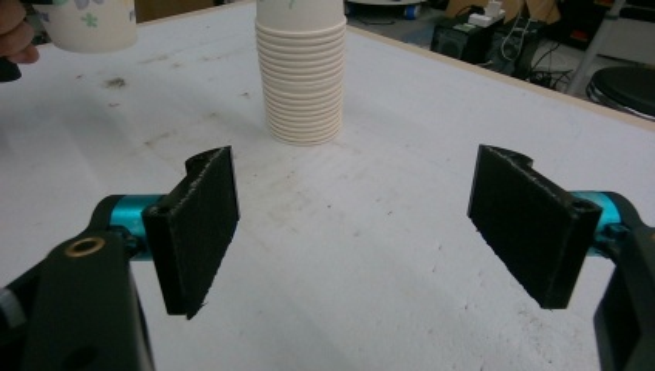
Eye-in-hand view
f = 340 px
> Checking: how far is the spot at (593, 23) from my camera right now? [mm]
2007 mm
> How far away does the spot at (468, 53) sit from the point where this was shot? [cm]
149.5 cm
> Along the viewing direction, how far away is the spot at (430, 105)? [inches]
14.3 in
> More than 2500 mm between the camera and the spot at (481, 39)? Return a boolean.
False
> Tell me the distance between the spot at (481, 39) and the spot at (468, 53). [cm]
7.8 cm
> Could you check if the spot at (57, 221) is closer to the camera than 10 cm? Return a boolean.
False
